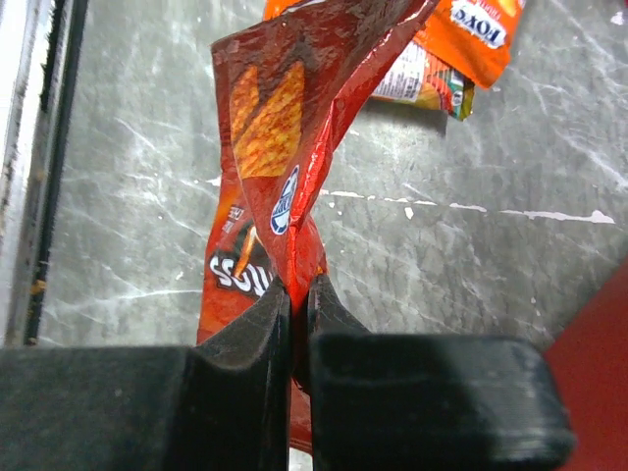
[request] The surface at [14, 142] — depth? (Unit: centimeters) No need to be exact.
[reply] about 27cm
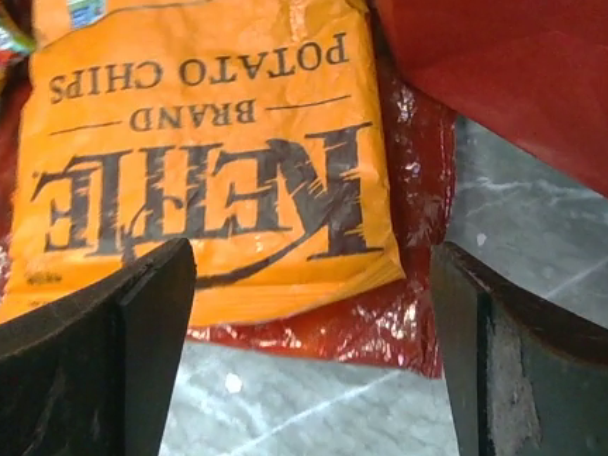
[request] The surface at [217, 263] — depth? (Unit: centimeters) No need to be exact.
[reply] about 22cm
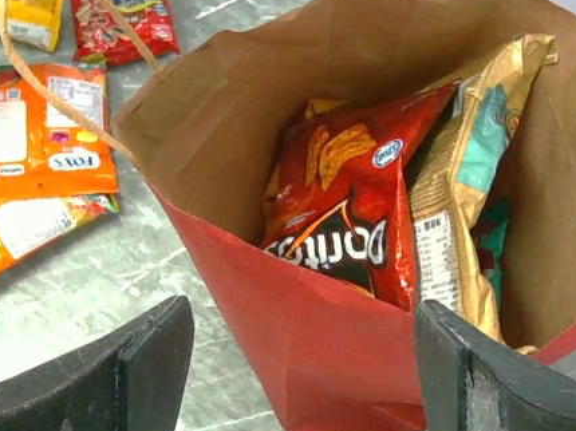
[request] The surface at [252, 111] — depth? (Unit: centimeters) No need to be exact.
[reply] about 43cm
